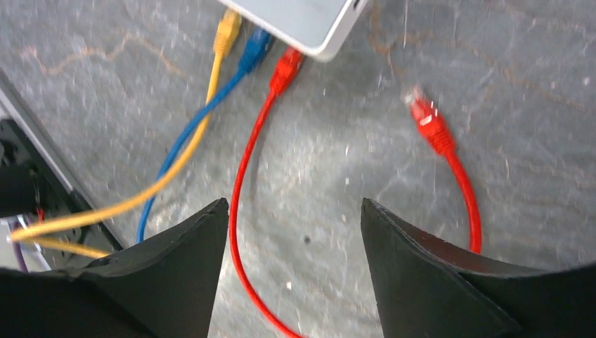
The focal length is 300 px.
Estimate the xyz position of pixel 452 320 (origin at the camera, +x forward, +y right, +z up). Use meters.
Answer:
(0.063, 0.032, -0.031)

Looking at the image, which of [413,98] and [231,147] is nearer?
[413,98]

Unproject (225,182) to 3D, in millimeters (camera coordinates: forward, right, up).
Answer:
(253, -59, -10)

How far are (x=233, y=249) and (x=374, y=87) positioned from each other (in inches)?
6.40

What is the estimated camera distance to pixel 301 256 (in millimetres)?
230

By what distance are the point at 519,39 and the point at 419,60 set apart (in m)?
0.049

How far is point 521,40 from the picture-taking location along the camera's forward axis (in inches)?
6.25

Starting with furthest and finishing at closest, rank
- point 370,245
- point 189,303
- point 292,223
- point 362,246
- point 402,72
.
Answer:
point 292,223, point 362,246, point 402,72, point 370,245, point 189,303

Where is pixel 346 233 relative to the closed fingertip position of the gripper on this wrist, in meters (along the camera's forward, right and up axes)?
(0.063, 0.036, -0.027)

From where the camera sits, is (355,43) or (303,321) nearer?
(355,43)

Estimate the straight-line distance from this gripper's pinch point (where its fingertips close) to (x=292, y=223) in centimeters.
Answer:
8.4

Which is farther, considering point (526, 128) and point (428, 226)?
point (428, 226)

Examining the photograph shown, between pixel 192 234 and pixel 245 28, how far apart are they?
7.17 inches

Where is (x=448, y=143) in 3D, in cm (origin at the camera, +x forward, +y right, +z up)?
(17.6, 8.8, 1.6)

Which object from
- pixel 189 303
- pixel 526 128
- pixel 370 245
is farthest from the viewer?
pixel 526 128

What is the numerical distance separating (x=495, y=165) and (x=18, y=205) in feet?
1.515

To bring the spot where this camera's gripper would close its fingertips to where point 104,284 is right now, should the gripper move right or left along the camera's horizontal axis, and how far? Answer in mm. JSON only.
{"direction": "left", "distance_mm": 33}

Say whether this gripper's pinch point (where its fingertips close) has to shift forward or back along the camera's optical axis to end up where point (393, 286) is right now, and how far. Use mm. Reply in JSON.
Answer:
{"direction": "back", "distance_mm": 51}

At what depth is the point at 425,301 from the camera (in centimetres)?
7.4

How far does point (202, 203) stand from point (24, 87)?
30.4cm

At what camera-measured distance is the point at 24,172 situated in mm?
350

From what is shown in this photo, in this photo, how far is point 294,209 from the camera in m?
0.228

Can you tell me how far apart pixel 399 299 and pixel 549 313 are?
5.4cm

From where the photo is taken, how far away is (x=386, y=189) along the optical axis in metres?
0.198

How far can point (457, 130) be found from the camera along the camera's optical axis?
17.7 cm

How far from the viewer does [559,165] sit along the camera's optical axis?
0.158m

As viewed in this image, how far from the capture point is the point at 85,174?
336 millimetres
